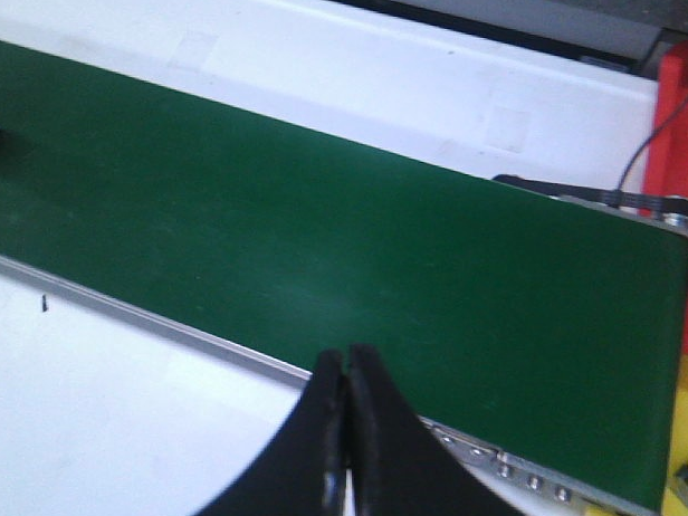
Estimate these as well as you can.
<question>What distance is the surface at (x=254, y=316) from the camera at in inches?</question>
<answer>Its depth is about 12.0 inches.</answer>
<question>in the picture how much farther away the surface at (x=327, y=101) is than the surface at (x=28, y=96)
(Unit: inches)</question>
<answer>Roughly 2.9 inches.</answer>
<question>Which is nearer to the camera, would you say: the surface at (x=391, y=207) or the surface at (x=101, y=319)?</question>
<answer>The surface at (x=391, y=207) is nearer.</answer>
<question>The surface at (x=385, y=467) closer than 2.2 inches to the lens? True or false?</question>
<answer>False.</answer>
